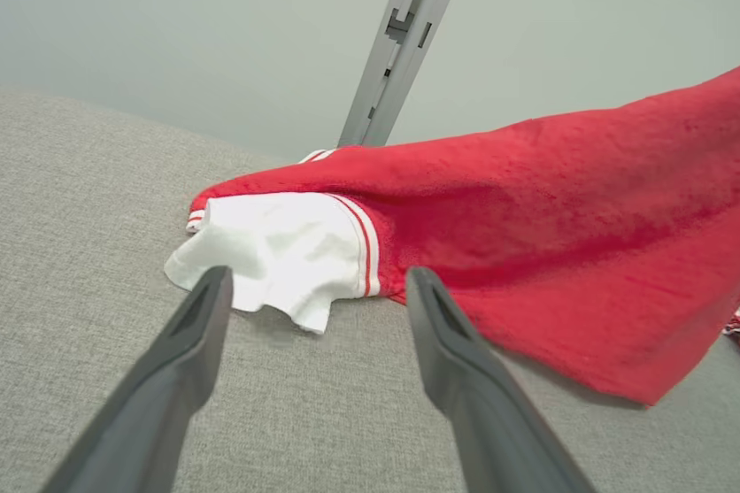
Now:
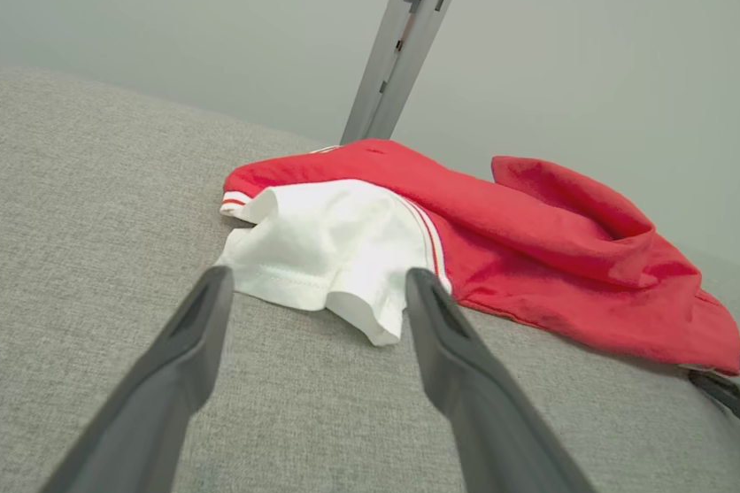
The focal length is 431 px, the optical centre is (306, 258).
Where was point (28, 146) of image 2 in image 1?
[51, 165]
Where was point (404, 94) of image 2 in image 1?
[390, 122]
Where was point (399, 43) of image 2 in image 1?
[387, 72]
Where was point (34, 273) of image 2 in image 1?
[61, 273]
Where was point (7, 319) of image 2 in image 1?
[40, 311]
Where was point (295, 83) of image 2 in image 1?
[288, 111]
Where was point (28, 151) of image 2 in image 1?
[51, 170]
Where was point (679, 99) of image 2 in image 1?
hidden
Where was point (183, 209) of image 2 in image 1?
[188, 222]
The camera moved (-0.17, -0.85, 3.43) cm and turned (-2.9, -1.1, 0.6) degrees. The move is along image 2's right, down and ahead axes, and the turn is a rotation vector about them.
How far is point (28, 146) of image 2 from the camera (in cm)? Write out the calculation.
In image 1: (51, 165)
Lens distortion: small
With the camera's turn undone = (51, 165) rotated by (2.9, 1.1, -0.6) degrees = (58, 146)
Shift in x = 58 - 28 = 30 px
Pixels from centre = 58 - 306 = -248 px
Depth = (focal length * move right - pixels from centre * move ahead) / shift = (431 * (-0.17) - (-248) * 3.43) / 30 = (-73.27 - (-850.64)) / 30 = 777.37 / 30 = 25.9 cm
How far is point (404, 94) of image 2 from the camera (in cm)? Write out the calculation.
In image 1: (390, 122)
Lens distortion: small
With the camera's turn undone = (390, 122) rotated by (2.9, 1.1, -0.6) degrees = (399, 96)
Shift in x = 399 - 404 = -5 px, too small to triangulate
Depth by eye ~ 65.6 cm
